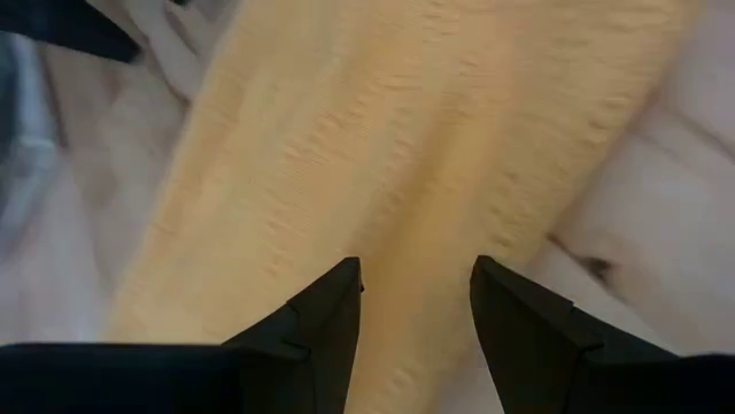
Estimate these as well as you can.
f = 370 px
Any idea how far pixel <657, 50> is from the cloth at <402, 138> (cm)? 9.4
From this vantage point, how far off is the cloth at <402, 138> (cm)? 15.8
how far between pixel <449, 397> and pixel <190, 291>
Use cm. 14.7
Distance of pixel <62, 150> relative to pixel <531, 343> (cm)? 46.3
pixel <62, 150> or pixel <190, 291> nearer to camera pixel <190, 291>
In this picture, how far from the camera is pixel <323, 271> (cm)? 16.7
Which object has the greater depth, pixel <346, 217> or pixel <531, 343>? pixel <346, 217>
